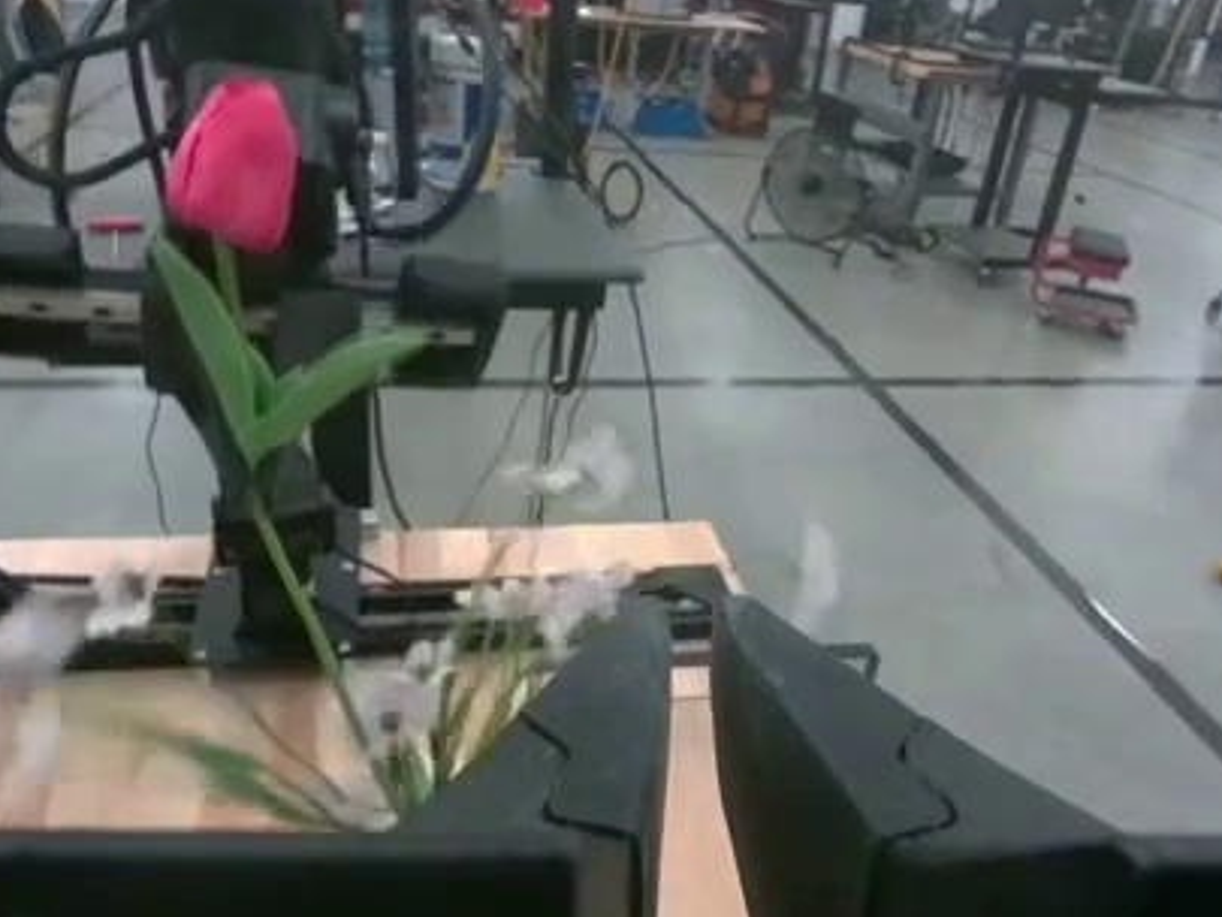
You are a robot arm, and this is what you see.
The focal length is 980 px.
Query: Compared with the spot now at the image centre, does the green leaf at column 354, row 366 slip out of the picture later or earlier when the camera turns right?
Result: earlier
Query: Suppose a haze effect is added that grows stronger toward the top of the picture; which of the green leaf at column 354, row 366 or the red tulip at column 233, row 170 looks hazier?
Result: the red tulip
Query: If the photo were a map with north at the top, would the red tulip at column 233, row 170 be south of the green leaf at column 354, row 366?
Result: no
